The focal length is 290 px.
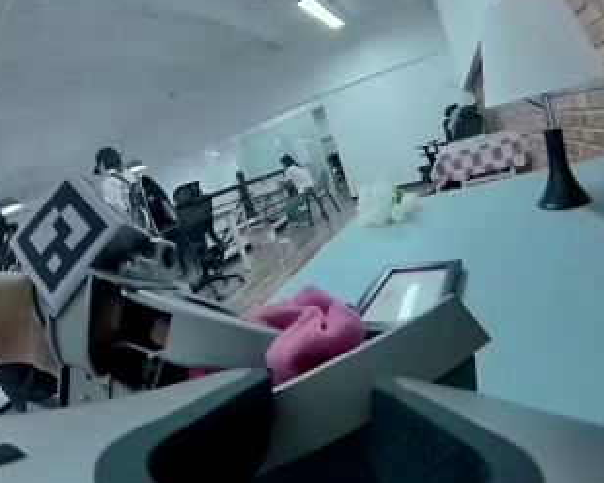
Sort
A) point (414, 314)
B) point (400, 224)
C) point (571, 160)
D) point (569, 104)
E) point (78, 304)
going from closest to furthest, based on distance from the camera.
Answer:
point (78, 304), point (414, 314), point (400, 224), point (569, 104), point (571, 160)

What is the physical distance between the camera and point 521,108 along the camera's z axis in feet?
4.408

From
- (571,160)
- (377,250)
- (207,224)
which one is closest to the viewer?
(377,250)

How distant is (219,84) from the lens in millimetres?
4863

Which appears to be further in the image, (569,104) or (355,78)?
(355,78)

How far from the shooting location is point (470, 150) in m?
1.568

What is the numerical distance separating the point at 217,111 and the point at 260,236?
9.043 ft

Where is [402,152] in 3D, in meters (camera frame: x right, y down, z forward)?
(1.515, -1.345, 4.138)

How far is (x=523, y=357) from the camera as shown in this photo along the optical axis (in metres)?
0.188

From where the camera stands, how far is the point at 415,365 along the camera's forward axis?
0.111 metres

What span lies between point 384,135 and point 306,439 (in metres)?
4.585

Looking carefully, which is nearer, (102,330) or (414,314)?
(102,330)

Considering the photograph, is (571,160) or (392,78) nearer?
(571,160)

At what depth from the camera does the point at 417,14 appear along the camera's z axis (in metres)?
3.267

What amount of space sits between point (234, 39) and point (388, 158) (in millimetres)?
2975

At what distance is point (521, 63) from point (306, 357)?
1.534 ft

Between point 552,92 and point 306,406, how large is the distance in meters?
0.462

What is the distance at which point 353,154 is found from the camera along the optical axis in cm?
450.8

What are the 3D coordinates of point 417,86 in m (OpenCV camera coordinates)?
(1.654, -2.238, 3.682)

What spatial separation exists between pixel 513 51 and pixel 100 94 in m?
5.176

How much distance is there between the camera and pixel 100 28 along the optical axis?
2.395 m

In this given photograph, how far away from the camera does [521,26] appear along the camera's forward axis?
289mm

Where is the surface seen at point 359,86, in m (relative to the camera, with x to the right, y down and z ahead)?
(0.855, -2.368, 4.048)
